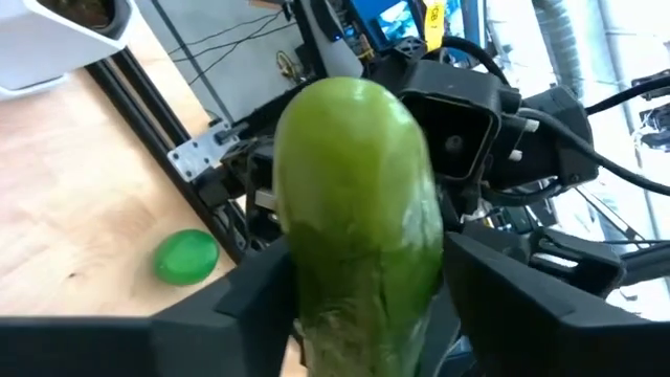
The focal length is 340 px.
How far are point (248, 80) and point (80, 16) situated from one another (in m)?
2.520

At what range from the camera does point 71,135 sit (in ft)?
1.265

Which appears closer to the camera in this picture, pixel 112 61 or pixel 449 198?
pixel 449 198

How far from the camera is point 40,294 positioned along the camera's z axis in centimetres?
30.2

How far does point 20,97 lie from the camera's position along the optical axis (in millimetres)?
352

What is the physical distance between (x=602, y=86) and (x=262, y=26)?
3.504 metres

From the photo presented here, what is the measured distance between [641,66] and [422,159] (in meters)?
4.239

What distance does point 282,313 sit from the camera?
0.286 feet

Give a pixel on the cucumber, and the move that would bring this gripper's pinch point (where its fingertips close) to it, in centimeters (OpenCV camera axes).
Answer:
[361,221], offset (-0.5, -1.2, -3.4)

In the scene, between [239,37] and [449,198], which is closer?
[449,198]

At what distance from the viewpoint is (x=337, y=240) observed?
0.079m

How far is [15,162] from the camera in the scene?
326 mm

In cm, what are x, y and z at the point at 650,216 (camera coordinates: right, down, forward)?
(321.5, 25.4, 344.4)

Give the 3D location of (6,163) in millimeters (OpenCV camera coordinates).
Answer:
(-315, -26, 319)

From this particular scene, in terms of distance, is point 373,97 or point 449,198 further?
point 449,198

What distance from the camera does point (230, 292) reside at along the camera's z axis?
0.067 metres

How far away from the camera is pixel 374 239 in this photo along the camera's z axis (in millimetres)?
77

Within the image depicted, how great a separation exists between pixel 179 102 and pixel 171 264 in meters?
0.314
